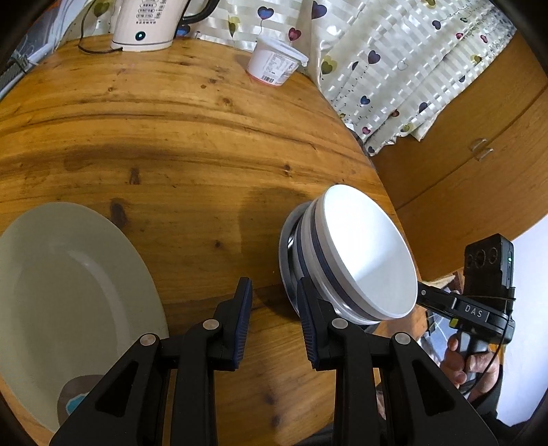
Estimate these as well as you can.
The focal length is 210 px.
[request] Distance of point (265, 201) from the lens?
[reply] About 21.0 centimeters.
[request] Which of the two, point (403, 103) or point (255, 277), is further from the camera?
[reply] Looks like point (403, 103).
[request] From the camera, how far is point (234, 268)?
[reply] Somewhere near 16.3 centimeters.
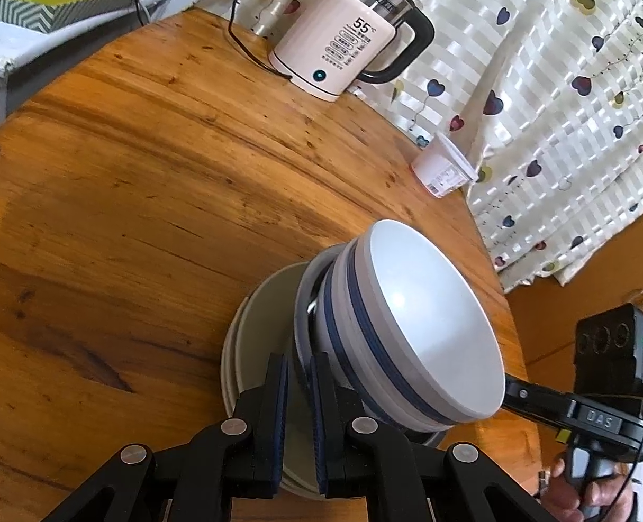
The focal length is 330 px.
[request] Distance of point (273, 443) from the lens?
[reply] About 7.2 centimeters.
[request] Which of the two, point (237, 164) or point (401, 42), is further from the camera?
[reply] Looks like point (401, 42).
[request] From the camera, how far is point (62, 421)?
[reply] Somewhere near 9.8 centimeters.
